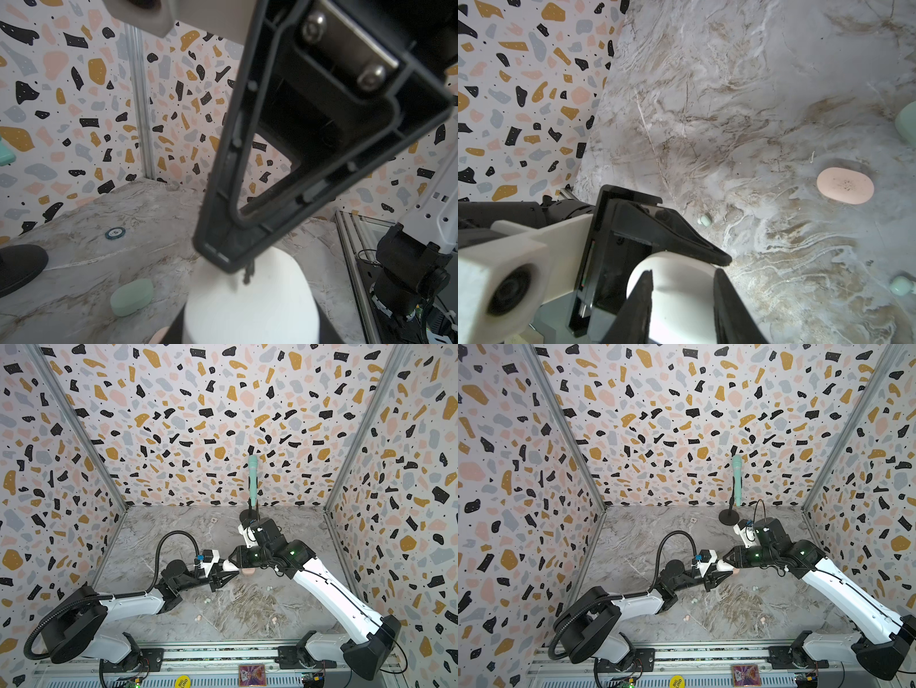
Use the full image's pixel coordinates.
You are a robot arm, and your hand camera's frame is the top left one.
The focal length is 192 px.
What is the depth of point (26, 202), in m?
0.442
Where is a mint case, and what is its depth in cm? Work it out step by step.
Location: (131, 297)
Edge pixels: (126, 284), (138, 309)
Apparent size = √((138 - 126)² + (309 - 284)²) = 28 px
Physical size ≈ 4.5 cm
Distance from the camera = focal length · physical size / apparent size = 192 · 4.5 / 28 = 30.9 cm
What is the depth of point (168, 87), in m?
0.662
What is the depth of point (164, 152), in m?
0.755
